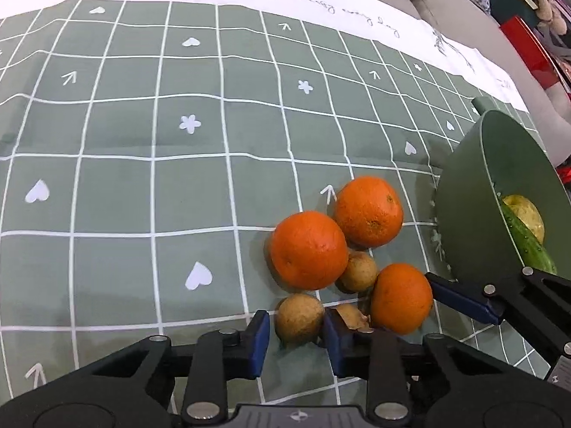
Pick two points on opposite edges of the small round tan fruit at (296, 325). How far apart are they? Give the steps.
Real size ≈ 2.7 cm
Edges: (293, 343), (304, 294)
Size in the image = sqrt((304 - 293)^2 + (343 - 294)^2) = 50 px
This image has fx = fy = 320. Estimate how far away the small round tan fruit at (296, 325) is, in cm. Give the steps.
Distance = focal length * real size / size in the image = 320 * 2.7 / 50 = 17.3 cm
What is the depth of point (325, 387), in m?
0.173
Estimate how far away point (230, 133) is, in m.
0.202
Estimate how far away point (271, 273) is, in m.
0.182
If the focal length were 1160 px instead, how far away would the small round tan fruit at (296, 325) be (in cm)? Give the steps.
Distance = focal length * real size / size in the image = 1160 * 2.7 / 50 = 62.6 cm
